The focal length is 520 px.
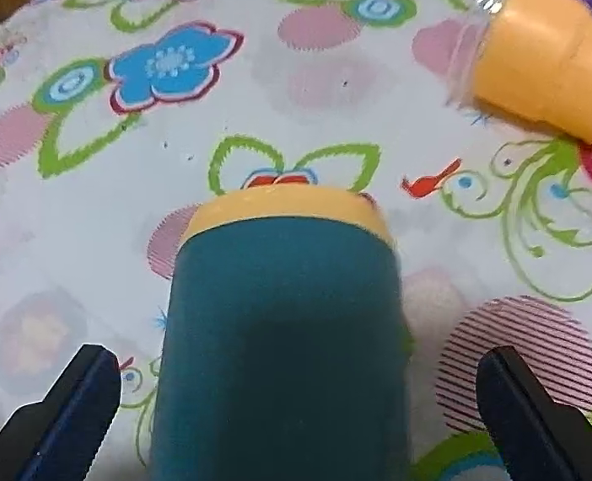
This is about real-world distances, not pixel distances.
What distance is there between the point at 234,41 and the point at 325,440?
26.2 cm

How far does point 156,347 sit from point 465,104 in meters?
0.182

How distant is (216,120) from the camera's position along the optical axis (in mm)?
257

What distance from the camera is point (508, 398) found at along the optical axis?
3.87 inches

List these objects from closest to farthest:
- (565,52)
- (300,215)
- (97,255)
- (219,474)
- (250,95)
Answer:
(219,474)
(300,215)
(565,52)
(97,255)
(250,95)

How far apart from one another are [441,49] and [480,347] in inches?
7.17

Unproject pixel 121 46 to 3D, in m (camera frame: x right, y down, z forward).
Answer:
(-0.118, -0.130, 0.319)

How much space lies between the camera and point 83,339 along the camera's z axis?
0.186 metres

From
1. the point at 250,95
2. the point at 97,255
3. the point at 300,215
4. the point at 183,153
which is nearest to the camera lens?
the point at 300,215

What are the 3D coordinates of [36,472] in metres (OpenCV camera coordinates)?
(-0.043, 0.039, 0.073)

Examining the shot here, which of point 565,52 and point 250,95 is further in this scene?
point 250,95

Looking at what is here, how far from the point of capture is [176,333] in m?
0.128

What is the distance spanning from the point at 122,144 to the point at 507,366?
21.6 cm

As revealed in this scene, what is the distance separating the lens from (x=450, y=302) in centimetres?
17.9

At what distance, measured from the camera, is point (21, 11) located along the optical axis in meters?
0.399

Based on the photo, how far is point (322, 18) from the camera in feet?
1.013

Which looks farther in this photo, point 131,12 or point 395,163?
point 131,12

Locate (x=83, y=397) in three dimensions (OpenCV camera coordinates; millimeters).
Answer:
(-43, 32, 96)

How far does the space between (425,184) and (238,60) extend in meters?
0.142

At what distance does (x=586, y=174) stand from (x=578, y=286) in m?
0.063

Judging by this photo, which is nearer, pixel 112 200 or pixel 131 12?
pixel 112 200

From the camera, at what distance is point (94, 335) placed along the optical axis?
18.6cm

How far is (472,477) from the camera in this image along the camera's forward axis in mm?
141
